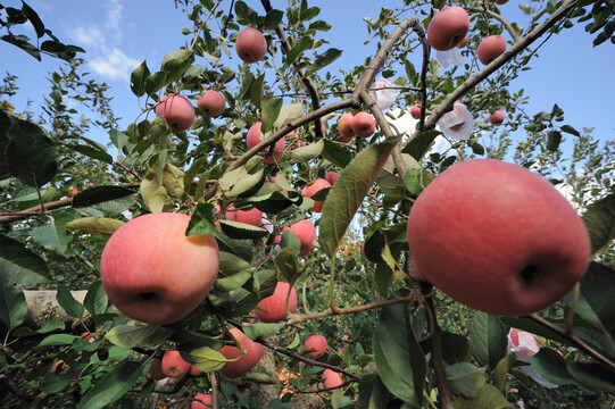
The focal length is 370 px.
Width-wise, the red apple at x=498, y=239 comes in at ninety-two millimetres.
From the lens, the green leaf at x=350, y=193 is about two hundred six millimetres away.
